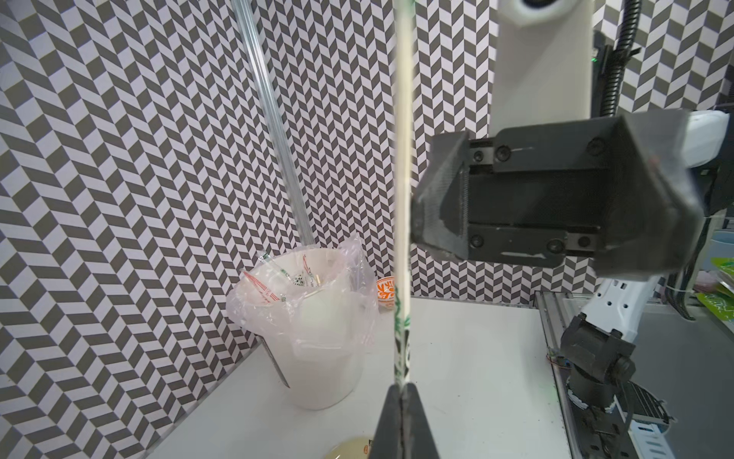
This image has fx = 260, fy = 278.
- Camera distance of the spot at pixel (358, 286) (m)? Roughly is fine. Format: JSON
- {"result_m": 0.45}
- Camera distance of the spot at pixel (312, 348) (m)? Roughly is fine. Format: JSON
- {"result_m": 0.38}
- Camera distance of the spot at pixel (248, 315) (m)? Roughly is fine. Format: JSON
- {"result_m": 0.39}
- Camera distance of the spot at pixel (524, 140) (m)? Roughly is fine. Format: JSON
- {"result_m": 0.13}
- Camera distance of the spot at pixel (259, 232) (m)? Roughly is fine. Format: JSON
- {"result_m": 0.71}
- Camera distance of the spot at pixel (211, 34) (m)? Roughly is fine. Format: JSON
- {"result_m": 0.56}
